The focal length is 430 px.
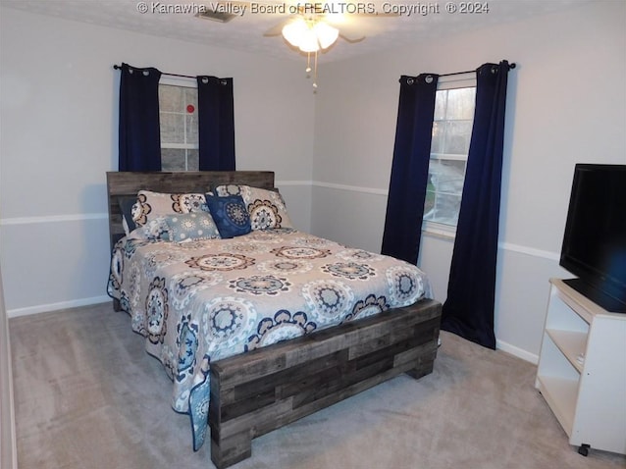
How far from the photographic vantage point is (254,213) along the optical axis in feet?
12.1

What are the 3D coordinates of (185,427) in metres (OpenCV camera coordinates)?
(-0.64, 0.98, 2.17)

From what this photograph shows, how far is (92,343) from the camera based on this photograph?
3008 mm

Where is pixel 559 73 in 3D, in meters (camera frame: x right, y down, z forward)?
(1.57, -1.03, 2.72)

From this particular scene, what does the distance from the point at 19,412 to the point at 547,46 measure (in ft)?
12.3

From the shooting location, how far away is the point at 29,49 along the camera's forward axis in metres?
3.14

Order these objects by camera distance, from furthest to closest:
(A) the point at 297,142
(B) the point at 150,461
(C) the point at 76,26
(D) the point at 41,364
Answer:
(A) the point at 297,142 → (C) the point at 76,26 → (D) the point at 41,364 → (B) the point at 150,461

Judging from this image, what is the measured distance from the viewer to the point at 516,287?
3062 mm

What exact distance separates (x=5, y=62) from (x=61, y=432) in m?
2.60

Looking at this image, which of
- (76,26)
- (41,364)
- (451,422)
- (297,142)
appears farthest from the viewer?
(297,142)

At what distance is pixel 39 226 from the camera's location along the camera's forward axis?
3379 millimetres

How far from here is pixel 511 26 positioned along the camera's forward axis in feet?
9.66

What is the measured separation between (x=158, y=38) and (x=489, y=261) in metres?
3.25

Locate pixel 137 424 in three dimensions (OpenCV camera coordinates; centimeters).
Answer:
(-89, 97, 218)

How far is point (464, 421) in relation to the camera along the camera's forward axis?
7.53 ft

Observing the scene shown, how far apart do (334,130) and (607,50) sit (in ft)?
8.40

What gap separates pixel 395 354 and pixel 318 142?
114 inches

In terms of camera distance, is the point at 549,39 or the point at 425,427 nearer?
the point at 425,427

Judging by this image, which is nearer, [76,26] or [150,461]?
[150,461]

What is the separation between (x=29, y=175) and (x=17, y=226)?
40cm

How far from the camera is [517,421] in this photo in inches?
91.0

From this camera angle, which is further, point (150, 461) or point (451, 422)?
point (451, 422)

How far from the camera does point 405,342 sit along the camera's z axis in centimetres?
256
